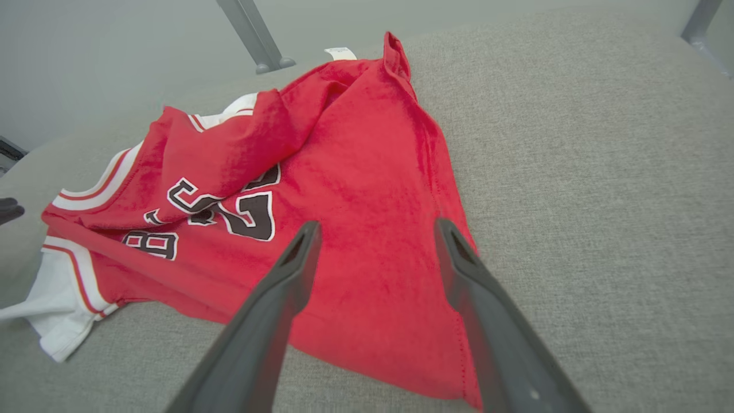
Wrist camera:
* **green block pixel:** No green block visible
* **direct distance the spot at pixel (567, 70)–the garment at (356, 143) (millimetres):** 199
